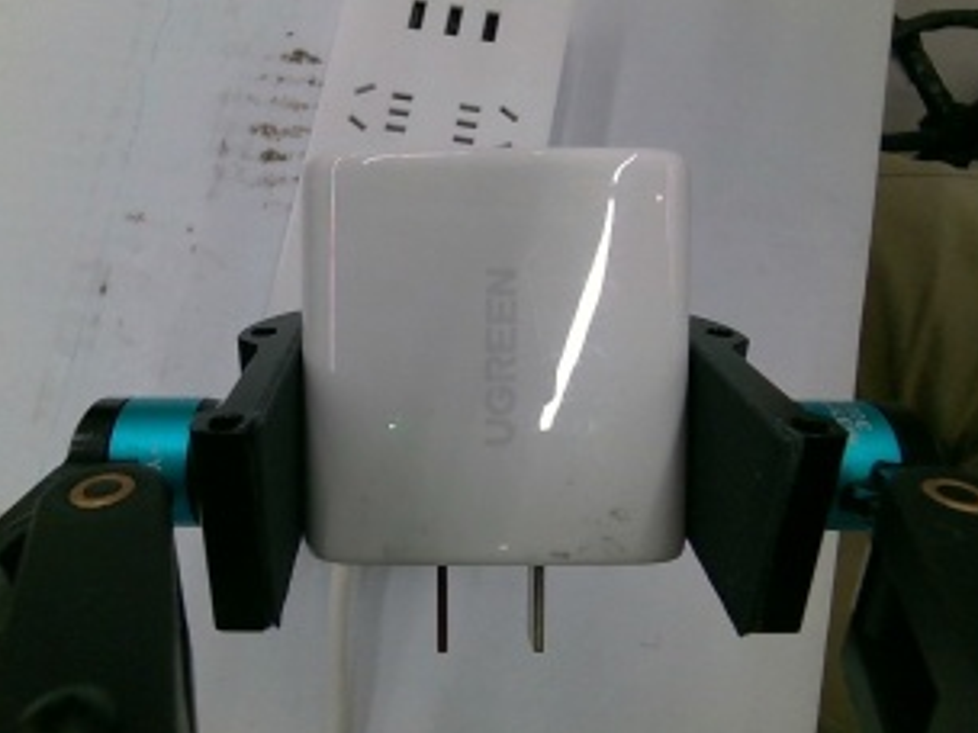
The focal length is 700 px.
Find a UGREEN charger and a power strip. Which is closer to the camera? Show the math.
UGREEN charger: at (493, 258), depth ≈ 9.1 cm
Power strip: at (452, 36), depth ≈ 26.0 cm
Compare the depths: 9.1 < 26.0
Closer: UGREEN charger
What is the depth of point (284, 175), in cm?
28.3
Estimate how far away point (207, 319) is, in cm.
27.5
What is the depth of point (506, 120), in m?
0.254
